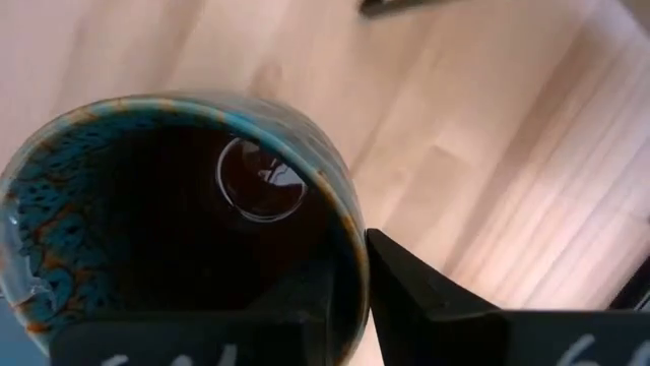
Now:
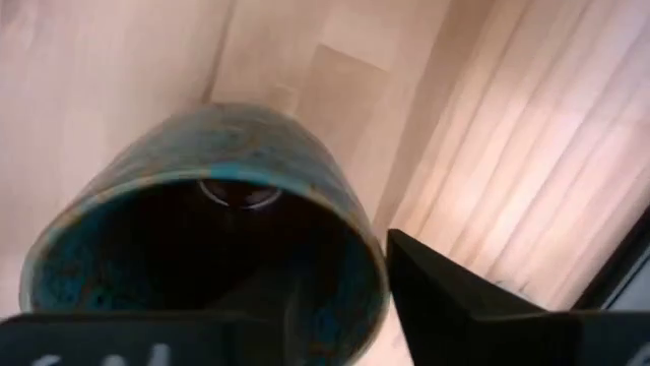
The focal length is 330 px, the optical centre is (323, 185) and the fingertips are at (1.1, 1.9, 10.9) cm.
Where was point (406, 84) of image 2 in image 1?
[481, 177]
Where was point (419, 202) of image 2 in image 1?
[474, 261]
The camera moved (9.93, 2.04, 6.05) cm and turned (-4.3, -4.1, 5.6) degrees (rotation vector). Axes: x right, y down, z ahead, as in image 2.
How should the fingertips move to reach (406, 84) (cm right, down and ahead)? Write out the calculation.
Same point in image 1: (481, 177)
Lens distortion: small
Corrected for the turn = (481, 177) rotated by (4.3, 4.1, -5.6) degrees = (509, 134)
Shift in x = 509 - 406 = 103 px
Pixels from centre = 509 - 323 = 186 px
Depth = (focal length × move right - pixels from centre × move ahead) / shift = (330 × 9.93 - 186 × 6.05) / 103 = (3276.9 - 1125.3) / 103 = 2151.6 / 103 = 20.9 cm
Right of the camera = (x - centre x) × depth / focal length = (406 - 323) × 20.9 / 330 = 5.3 cm
Down from the camera = (y - centre y) × depth / focal length = (84 - 185) × 20.9 / 330 = -6.4 cm
From the fingertips = (right, down, depth) - fingertips = (5.3, -6.4, 20.9) - (1.1, 1.9, 10.9) = (4.2, -8.3, 10.0) cm
Between the fingers? no
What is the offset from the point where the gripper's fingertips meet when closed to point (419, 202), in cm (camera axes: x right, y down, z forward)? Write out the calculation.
Same point in image 1: (474, 261)
Lens distortion: small
Corrected for the turn = (474, 261) rotated by (4.3, 4.1, -5.6) degrees = (507, 221)
Shift in x = 507 - 419 = 88 px
Pixels from centre = 507 - 323 = 184 px
Depth = (focal length × move right - pixels from centre × move ahead) / shift = (330 × 9.93 - 184 × 6.05) / 88 = (3276.9 - 1113.2) / 88 = 2163.7 / 88 = 24.6 cm
Right of the camera = (x - centre x) × depth / focal length = (419 - 323) × 24.6 / 330 = 7.2 cm
Down from the camera = (y - centre y) × depth / focal length = (202 - 185) × 24.6 / 330 = 1.3 cm
From the fingertips = (right, down, depth) - fingertips = (7.2, 1.3, 24.6) - (1.1, 1.9, 10.9) = (6.1, -0.6, 13.7) cm
Between the fingers? no
